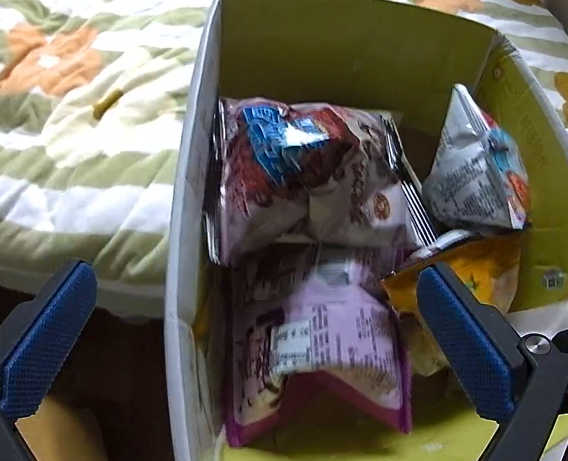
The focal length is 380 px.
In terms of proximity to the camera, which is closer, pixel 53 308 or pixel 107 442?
pixel 53 308

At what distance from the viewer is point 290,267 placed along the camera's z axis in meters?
0.21

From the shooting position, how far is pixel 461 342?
0.09 metres

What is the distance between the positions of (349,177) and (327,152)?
1.9cm

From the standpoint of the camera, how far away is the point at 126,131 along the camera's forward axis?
1.771 ft

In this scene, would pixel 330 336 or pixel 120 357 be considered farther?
pixel 120 357

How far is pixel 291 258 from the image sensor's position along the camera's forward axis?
21.2cm

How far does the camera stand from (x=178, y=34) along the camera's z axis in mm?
647

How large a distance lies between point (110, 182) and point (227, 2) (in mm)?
343

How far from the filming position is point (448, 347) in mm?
94

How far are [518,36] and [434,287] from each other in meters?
1.04

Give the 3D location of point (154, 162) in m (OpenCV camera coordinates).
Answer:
(-0.183, -0.093, 0.509)

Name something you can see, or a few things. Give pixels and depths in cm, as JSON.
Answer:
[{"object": "green cardboard box", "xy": [351, 49], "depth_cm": 28.2}, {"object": "purple bag", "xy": [320, 351], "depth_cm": 18.0}, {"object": "flowered striped quilt", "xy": [11, 99], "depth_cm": 51.8}]

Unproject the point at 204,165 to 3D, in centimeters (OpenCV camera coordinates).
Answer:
(-4.0, -3.3, 18.8)

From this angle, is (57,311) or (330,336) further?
(330,336)

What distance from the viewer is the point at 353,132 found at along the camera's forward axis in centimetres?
19.8

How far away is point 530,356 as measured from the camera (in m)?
0.07

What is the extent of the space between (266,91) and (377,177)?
0.459 feet
